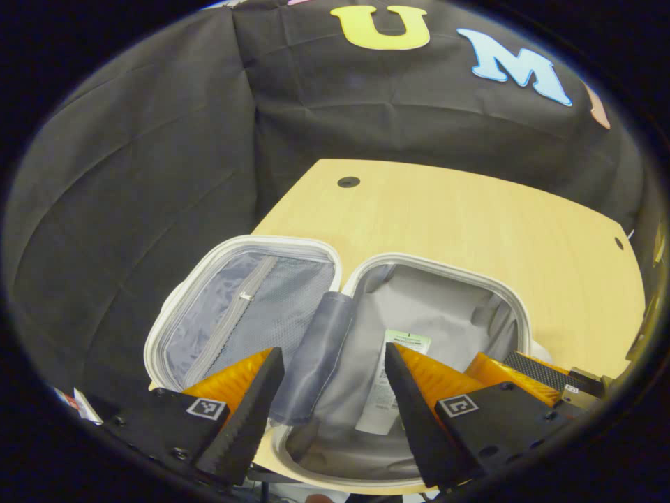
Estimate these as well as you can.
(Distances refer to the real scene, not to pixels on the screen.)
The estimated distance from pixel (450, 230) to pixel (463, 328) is 24 cm.
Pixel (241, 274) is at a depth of 34 cm.
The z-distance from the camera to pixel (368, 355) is 26 cm.
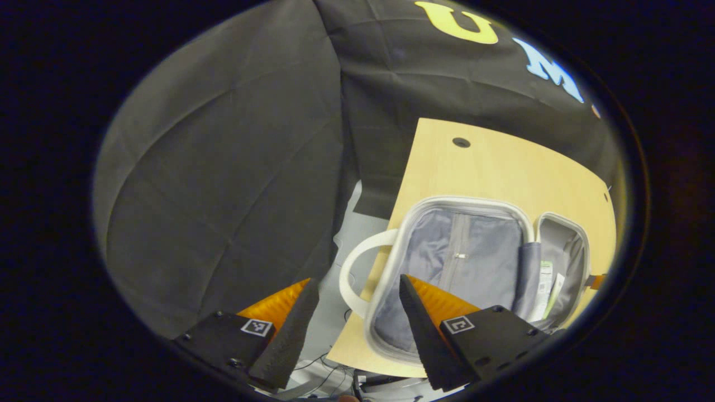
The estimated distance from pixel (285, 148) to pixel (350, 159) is 60 cm.
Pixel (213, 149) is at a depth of 37 cm.
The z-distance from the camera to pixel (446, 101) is 66 cm.
